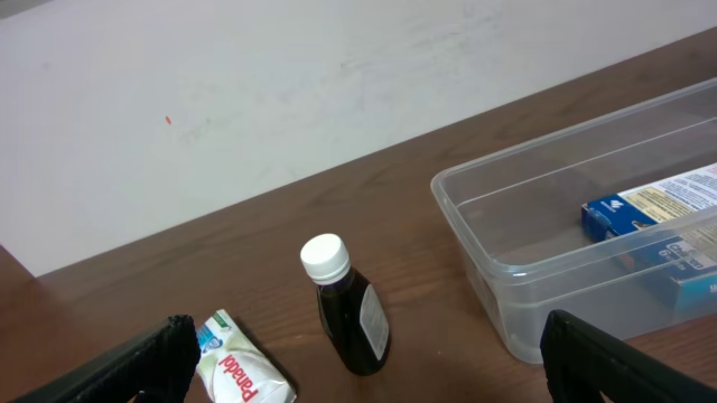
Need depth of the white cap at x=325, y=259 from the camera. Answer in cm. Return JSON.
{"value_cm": 23}
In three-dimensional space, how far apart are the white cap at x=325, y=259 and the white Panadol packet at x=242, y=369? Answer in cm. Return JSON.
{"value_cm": 12}
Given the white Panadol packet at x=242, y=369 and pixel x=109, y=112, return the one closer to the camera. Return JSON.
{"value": "white Panadol packet at x=242, y=369"}
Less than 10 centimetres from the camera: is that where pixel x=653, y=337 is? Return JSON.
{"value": false}
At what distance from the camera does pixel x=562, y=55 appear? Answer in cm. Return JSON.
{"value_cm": 59}
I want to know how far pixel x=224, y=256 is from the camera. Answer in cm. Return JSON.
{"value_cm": 49}
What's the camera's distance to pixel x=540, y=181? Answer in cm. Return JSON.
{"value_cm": 31}
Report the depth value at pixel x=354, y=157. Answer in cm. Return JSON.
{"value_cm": 62}
